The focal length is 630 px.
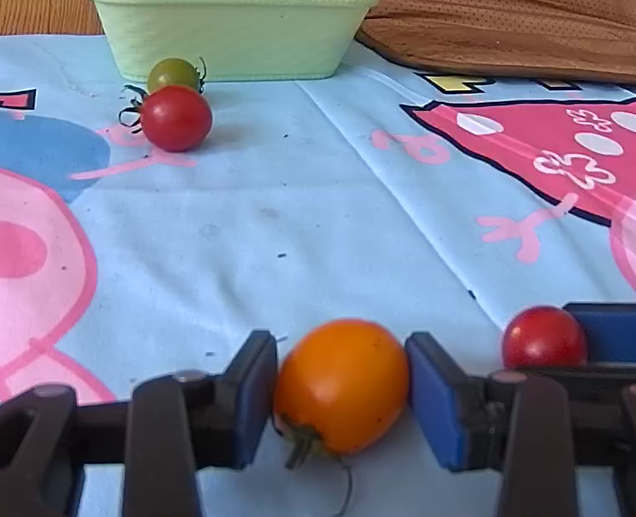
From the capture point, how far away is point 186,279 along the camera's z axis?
19.6 centimetres

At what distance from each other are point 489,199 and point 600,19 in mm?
424

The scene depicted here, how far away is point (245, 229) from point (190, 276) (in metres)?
0.032

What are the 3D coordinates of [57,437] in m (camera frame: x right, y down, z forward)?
(-0.037, 0.026, 0.083)

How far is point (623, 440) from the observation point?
90 millimetres

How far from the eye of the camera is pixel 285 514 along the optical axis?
135 millimetres

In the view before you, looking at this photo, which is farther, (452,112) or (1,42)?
(1,42)

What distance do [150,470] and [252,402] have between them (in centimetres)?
4.8

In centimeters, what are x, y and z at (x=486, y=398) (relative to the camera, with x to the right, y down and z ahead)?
(3.1, 2.6, 11.3)

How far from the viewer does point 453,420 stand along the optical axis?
4.36 inches

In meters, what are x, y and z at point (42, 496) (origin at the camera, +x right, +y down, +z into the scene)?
(-0.034, 0.029, 0.069)

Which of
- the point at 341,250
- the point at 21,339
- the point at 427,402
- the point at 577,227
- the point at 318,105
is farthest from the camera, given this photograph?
the point at 318,105

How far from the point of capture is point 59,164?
9.53 inches

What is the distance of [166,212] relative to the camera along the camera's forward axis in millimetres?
223

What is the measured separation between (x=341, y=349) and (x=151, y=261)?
3.33 inches

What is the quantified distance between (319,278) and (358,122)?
126 millimetres

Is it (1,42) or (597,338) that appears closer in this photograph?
(597,338)

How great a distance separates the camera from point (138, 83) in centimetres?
32.4

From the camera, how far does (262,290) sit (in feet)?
0.642

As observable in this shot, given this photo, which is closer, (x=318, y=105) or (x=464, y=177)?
(x=464, y=177)

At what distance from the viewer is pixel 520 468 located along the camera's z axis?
7.5cm

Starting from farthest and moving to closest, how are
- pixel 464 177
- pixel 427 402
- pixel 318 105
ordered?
pixel 318 105
pixel 464 177
pixel 427 402

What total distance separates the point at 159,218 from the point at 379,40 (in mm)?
279
